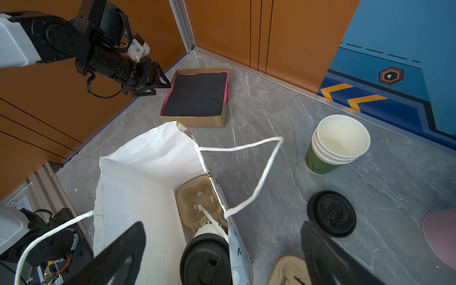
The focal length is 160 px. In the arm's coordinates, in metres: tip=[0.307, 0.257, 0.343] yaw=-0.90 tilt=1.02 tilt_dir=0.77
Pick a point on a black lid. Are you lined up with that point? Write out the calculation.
Black lid: pixel (330, 209)
Spot straight below the gripper: (234, 235)
Error right in the image ~ 0.186 m
Error up in the image ~ 0.054 m
Image right, in the arm's axes = (cos(yaw), sin(yaw)) = (cos(-0.90), sin(-0.90)) = (0.622, -0.783)
Image up, in the arm's axes = (-sin(yaw), cos(yaw)) = (0.783, 0.622)
Move = error right * image right + error up * image up = 0.186 * (0.622, -0.783) + 0.054 * (0.783, 0.622) = (0.158, -0.112) m
Target = tip + move = (0.307, 0.257) + (0.158, -0.112) = (0.465, 0.145) m
Distance to move = sqrt(0.158**2 + (-0.112)**2) = 0.194 m
Lined up (within 0.02 m)? 0.194 >= 0.02, so no
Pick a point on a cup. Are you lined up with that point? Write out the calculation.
Cup: pixel (341, 138)
Spot straight below the gripper: (234, 235)
Error right in the image ~ 0.201 m
Error up in the image ~ 0.161 m
Image right, in the arm's axes = (cos(yaw), sin(yaw)) = (cos(-0.90), sin(-0.90)) = (0.622, -0.783)
Image up, in the arm's axes = (-sin(yaw), cos(yaw)) = (0.783, 0.622)
Move = error right * image right + error up * image up = 0.201 * (0.622, -0.783) + 0.161 * (0.783, 0.622) = (0.251, -0.057) m
Target = tip + move = (0.307, 0.257) + (0.251, -0.057) = (0.558, 0.200) m
Distance to move = sqrt(0.251**2 + (-0.057)**2) = 0.257 m
Lined up (within 0.02 m)? 0.257 >= 0.02, so no
